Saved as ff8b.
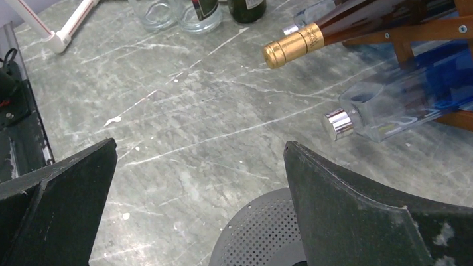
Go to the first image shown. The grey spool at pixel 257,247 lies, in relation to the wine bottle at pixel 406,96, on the left side of it in the image.
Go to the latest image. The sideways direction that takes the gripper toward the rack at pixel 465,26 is right.
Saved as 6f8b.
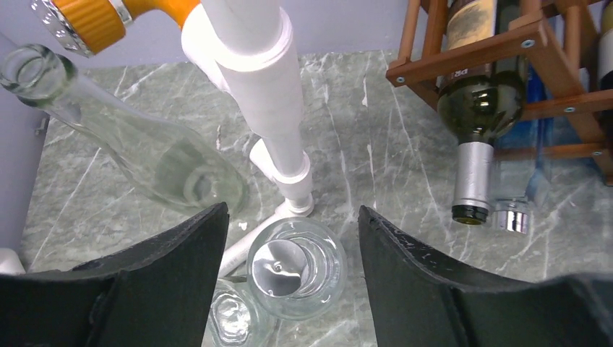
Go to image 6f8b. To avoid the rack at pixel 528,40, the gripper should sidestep left.
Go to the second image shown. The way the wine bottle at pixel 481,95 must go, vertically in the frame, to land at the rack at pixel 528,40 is up.
